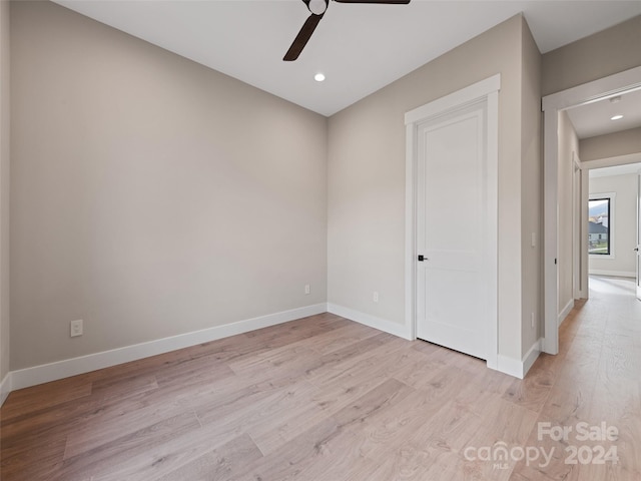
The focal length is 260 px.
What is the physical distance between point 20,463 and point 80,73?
2.64m

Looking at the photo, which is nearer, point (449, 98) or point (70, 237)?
point (70, 237)

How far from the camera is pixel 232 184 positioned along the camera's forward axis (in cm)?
296

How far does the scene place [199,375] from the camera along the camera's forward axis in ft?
7.07

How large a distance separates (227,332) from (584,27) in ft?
14.3

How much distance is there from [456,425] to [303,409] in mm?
942

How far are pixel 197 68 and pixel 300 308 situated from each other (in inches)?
120

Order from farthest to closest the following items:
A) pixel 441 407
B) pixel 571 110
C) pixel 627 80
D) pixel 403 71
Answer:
pixel 571 110 > pixel 403 71 > pixel 627 80 > pixel 441 407

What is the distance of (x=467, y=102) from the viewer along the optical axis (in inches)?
93.0

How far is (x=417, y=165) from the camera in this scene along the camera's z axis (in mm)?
2814

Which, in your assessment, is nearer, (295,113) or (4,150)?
(4,150)

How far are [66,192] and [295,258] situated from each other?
233cm

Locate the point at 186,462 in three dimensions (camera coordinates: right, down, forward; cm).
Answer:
(-68, 113, 133)

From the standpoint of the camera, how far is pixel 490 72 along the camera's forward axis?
7.25 feet

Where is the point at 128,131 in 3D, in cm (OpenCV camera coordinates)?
(-171, -97, 232)

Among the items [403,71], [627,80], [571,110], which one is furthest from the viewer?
[571,110]

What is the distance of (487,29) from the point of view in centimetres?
221

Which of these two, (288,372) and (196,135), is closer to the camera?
(288,372)

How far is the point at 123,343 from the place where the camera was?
2.32 metres

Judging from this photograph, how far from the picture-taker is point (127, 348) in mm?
2330

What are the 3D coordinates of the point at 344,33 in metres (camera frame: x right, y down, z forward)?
(0.21, -1.83, 2.30)

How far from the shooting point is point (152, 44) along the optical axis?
2455 mm

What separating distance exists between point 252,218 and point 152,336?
5.08 ft
